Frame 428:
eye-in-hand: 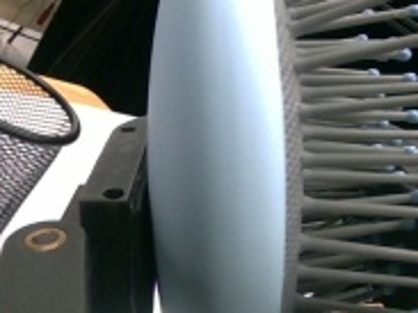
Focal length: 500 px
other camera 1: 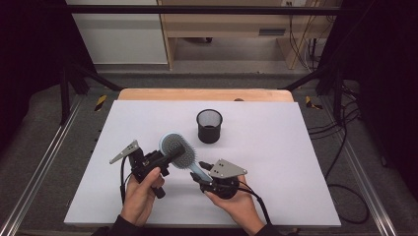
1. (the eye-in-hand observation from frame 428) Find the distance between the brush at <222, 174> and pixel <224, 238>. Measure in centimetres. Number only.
0.9
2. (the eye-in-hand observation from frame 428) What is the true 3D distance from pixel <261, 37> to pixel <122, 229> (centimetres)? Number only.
3.6
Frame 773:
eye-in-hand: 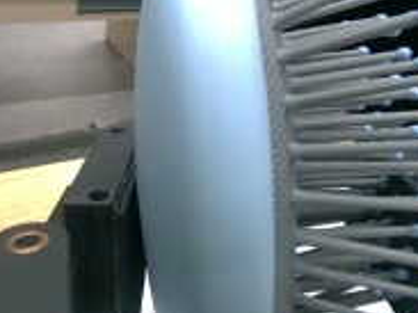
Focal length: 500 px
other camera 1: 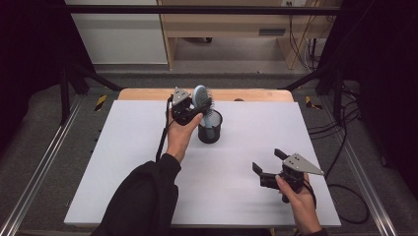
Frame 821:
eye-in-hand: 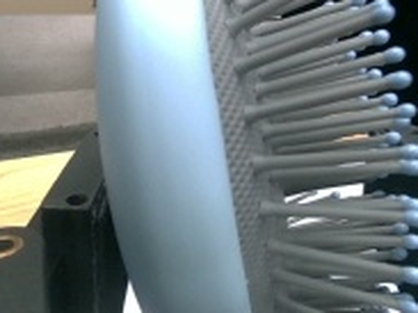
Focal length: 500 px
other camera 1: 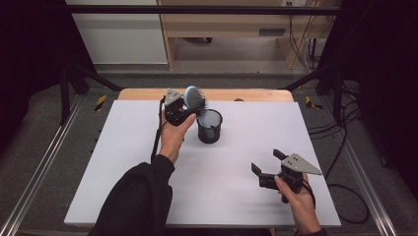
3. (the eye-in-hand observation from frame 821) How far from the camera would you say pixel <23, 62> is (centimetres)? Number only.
168.9
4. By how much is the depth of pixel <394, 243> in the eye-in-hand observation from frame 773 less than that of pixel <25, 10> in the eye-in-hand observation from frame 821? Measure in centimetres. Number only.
118.9
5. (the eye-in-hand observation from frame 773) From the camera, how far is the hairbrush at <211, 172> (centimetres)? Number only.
6.8
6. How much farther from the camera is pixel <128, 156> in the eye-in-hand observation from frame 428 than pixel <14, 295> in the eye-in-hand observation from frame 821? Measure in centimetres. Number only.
3.1
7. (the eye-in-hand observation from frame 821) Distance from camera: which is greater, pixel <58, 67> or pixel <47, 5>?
pixel <58, 67>
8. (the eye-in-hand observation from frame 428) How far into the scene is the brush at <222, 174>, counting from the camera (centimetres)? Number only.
6.6
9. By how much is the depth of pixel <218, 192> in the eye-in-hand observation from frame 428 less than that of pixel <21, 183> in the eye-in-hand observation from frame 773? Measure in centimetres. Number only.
30.7
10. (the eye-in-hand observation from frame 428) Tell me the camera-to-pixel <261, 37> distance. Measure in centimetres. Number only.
6.9
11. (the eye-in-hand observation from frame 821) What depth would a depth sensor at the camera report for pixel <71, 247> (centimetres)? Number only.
7.7
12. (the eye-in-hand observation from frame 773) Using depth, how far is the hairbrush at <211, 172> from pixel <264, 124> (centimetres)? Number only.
1.0
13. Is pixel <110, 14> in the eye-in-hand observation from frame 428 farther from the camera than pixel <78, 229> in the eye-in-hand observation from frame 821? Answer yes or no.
yes
